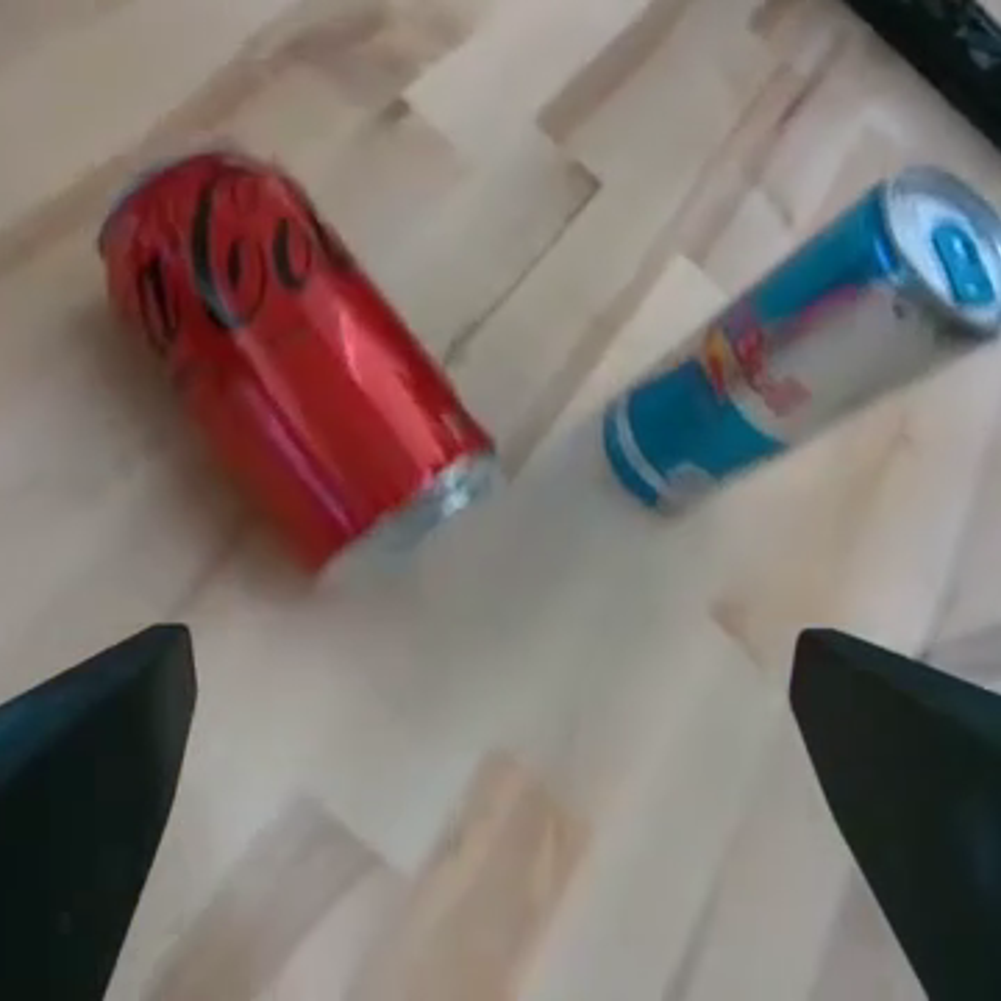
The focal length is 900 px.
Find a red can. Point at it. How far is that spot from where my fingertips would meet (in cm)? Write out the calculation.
Where the fingertips would meet: pixel (497, 667), depth ≈ 11.0 cm
Red can: pixel (354, 446), depth ≈ 23.3 cm
Forward = object depth − fingertip depth = 23.3 − 11.0 = 12.3 cm
Right of the fingertips ≈ -2.5 cm
Down from the fingertips ≈ -3.5 cm
Straight-line distance = √(forward² + right² + down²) = √(12.3² + (-2.5)² + (-3.5)²) = 13.0 cm
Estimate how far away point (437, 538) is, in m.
0.300
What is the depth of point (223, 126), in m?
0.327
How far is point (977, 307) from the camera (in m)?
0.232
